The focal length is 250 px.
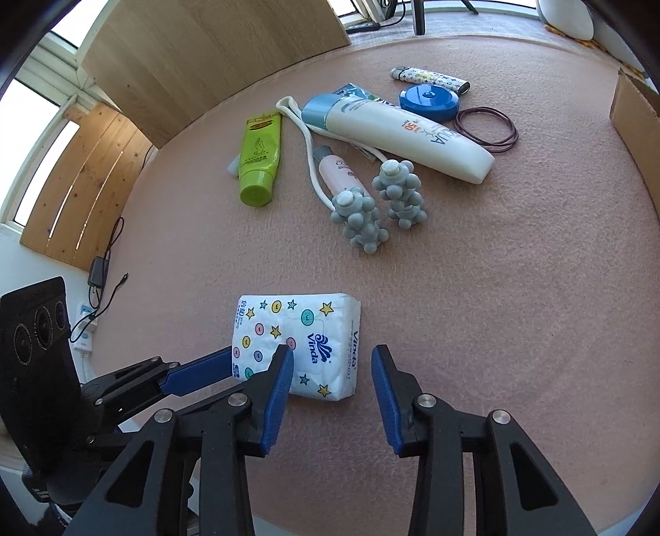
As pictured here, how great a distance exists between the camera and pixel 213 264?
8.53 inches

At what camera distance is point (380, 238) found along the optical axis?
0.142 m

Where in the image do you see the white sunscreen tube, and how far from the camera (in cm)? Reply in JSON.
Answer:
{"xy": [402, 134], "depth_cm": 13.1}

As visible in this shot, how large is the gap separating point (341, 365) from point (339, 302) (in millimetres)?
31

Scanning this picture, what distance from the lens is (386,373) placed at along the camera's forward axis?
95 mm

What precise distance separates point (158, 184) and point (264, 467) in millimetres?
501

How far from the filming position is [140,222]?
37.1 cm

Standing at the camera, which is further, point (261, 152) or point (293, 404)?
point (261, 152)

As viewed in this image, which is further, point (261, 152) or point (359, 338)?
point (261, 152)

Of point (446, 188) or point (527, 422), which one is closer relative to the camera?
point (527, 422)

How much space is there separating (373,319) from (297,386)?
0.055 metres

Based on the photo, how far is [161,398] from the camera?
5.02 inches

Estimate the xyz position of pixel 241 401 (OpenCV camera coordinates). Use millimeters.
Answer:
(-30, 38, 75)

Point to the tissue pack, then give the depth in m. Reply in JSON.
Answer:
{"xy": [297, 344], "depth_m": 0.127}

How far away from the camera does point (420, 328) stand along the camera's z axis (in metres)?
0.127

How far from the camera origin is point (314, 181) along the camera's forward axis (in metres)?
0.172

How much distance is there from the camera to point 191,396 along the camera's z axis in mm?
186

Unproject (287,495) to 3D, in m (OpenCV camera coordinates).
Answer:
(-0.030, 0.141, 0.126)

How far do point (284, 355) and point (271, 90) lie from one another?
1.260 feet
